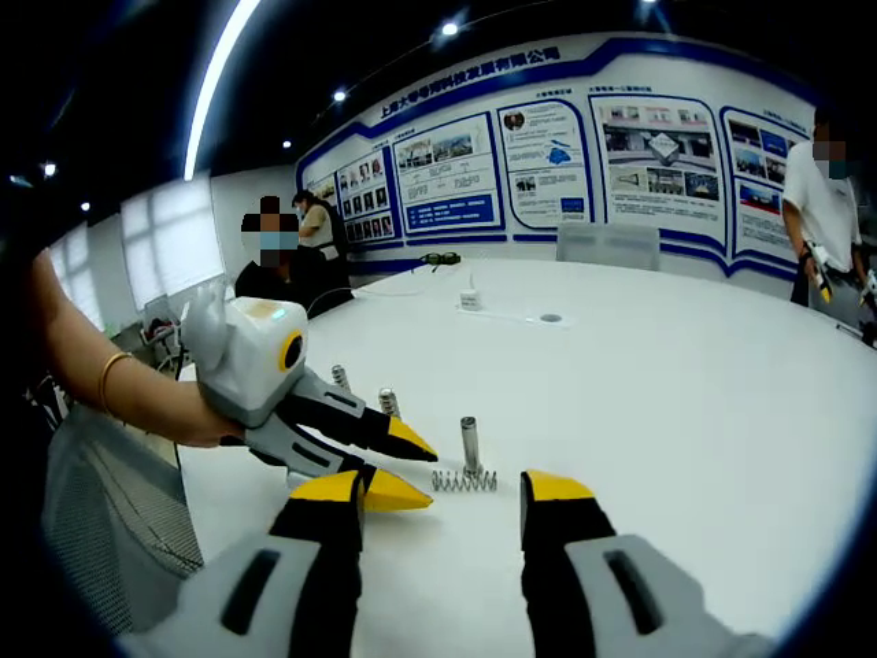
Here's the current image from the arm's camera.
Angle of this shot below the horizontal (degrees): 22
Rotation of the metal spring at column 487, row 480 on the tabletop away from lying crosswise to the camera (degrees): 9
